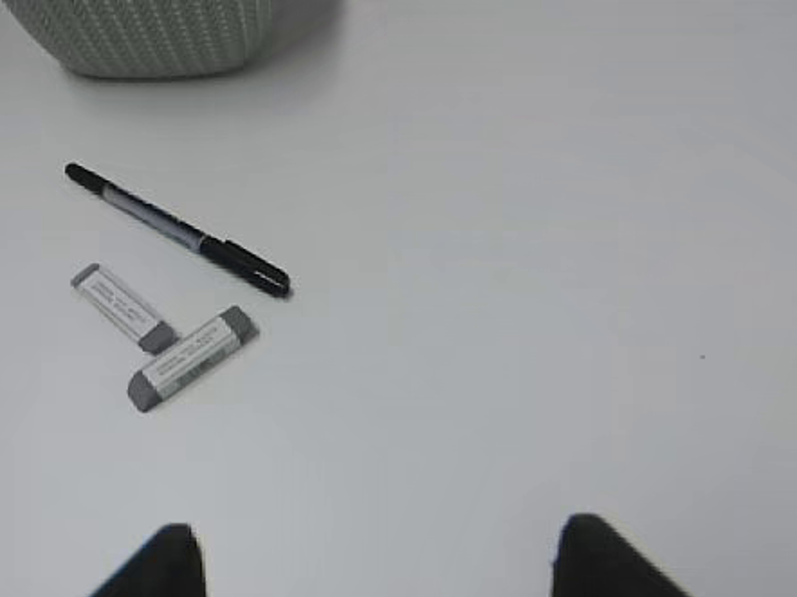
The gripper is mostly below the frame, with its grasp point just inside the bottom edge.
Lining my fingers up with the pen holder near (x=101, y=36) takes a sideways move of 0.133 m left.
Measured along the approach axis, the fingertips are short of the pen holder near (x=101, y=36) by 0.386 m.
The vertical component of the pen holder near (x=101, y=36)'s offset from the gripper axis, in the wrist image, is 0.054 m up.
